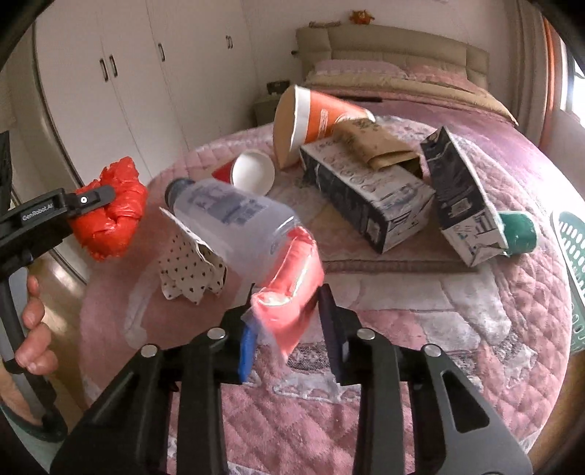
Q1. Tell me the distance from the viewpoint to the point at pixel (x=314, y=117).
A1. 0.197 metres

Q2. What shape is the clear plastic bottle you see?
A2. It is roughly cylindrical.

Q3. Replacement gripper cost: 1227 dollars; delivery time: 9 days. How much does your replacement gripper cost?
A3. The replacement gripper costs 1227 dollars.

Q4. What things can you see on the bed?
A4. A clear bottle, boxes, crumpled wrappers, a spotted scrap, and an orange-and-white rounded container

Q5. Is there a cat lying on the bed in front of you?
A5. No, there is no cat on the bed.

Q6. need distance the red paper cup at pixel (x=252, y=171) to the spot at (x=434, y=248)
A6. 0.178 metres

